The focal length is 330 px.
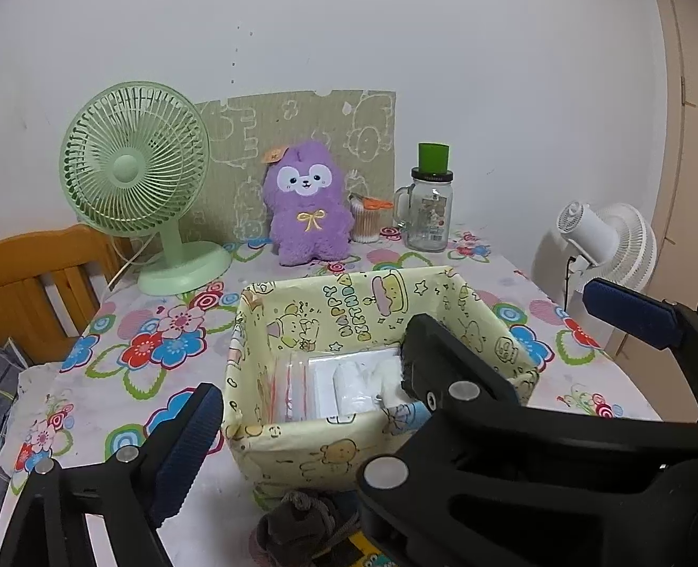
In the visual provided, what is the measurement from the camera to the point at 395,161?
0.620 metres

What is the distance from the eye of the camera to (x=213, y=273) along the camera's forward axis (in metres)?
0.494

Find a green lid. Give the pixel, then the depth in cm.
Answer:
(433, 159), 49.4 cm

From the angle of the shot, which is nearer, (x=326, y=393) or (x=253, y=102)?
(x=326, y=393)

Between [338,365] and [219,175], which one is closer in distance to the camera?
[338,365]

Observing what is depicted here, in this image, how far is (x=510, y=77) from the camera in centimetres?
55.7

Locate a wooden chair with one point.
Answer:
(21, 289)

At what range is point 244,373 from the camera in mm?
201

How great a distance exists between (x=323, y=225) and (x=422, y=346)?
0.432 metres

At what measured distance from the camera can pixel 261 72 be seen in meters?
0.484

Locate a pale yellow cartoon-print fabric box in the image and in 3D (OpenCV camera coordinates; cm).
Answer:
(333, 443), at (-0.7, 8.2, 15.4)

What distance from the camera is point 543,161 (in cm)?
67.3

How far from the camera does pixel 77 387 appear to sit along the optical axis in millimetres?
273

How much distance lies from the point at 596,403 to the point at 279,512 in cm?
32.2

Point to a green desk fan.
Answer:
(137, 183)

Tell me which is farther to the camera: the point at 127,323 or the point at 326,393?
the point at 127,323

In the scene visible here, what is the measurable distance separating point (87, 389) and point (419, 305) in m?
0.387

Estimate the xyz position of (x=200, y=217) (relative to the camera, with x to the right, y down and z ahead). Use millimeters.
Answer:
(-292, -134, 589)

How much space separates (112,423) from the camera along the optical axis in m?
0.240

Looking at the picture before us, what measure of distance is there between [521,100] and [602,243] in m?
0.382

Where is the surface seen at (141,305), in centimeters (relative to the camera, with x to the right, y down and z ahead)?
(-31.8, 3.0, 42.8)
